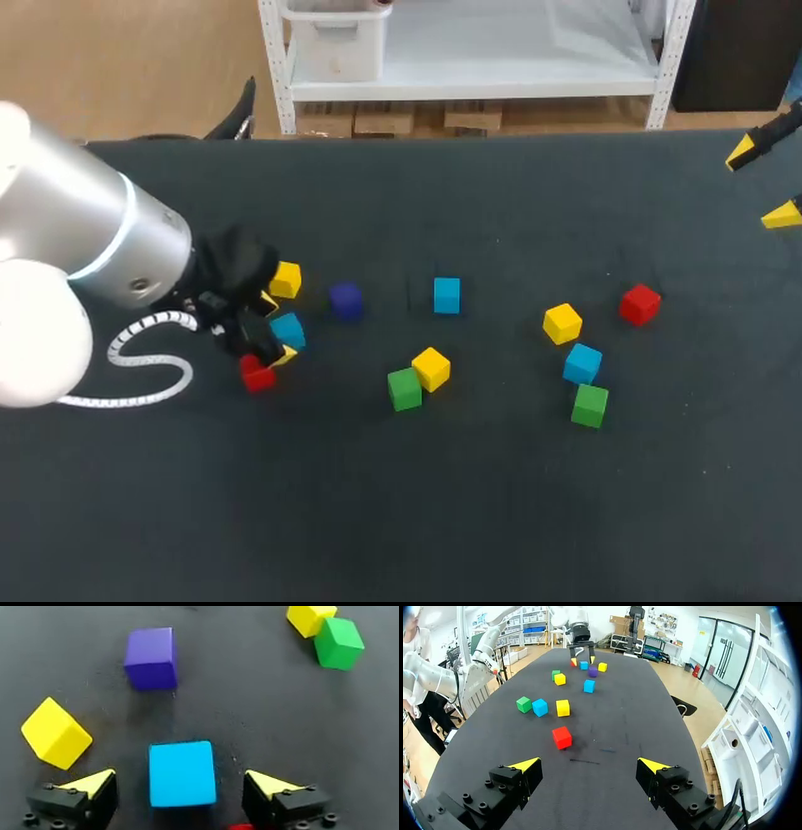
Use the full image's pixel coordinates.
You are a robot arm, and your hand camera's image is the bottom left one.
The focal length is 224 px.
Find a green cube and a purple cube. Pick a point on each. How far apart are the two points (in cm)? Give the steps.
Green cube: at (339, 641), depth ≈ 13.0 cm
Purple cube: at (150, 658), depth ≈ 13.4 cm
Gap across the image ≈ 13.5 cm
Depth gap = 13.4 - 13.0 = 0.4 cm
Distance = sqrt(gap across the image^2 + depth gap^2) = sqrt(13.5^2 + 0.4^2) = 13.5 cm
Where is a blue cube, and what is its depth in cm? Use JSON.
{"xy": [181, 773], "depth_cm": 10.5}
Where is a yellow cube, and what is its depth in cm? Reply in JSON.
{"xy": [57, 733], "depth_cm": 11.3}
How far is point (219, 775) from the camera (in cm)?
12.4
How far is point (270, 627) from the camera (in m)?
0.179
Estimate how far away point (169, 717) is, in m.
0.146
